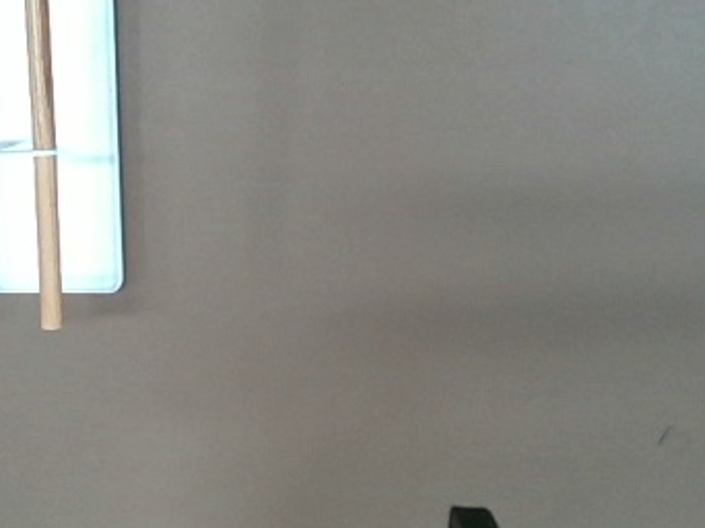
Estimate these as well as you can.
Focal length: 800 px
- How much distance lies between the point at (510, 151) and the point at (233, 168), point to point, in meters? Roughly is fine. Reply in plain English.
- The real-world distance between the point at (510, 151) and the point at (233, 168) is approximately 0.21 m.
- Find the depth of the point at (145, 106). I need it in meters. Roughly is fine. Reply in plain English.
- Relative to the camera, the point at (145, 106) sits at a depth of 0.60 m.
- If I'm looking through this camera, how far away is the point at (130, 161), in meters? Roughly is fine. Reply in plain English.
- The point at (130, 161) sits 0.61 m from the camera.
- Compute the depth of the point at (501, 252) in camera coordinates. I need it in meters. Roughly is fine. Reply in plain English.
- The point at (501, 252) sits 0.65 m from the camera.
- Tell me how far into the scene the point at (446, 199) sits, measured from the camera. I need it in meters. Roughly is fine. Reply in plain English.
- The camera sees the point at (446, 199) at a depth of 0.64 m.
- Estimate depth: the point at (582, 413). I need it in meters. Roughly is fine. Reply in plain English.
- The point at (582, 413) is at a depth of 0.69 m.
- If you stretched a string from the point at (582, 413) straight to the point at (145, 106), how long would it be, in meters? Roughly is fine. Reply in plain English.
- The distance separating the point at (582, 413) and the point at (145, 106) is roughly 0.43 m.
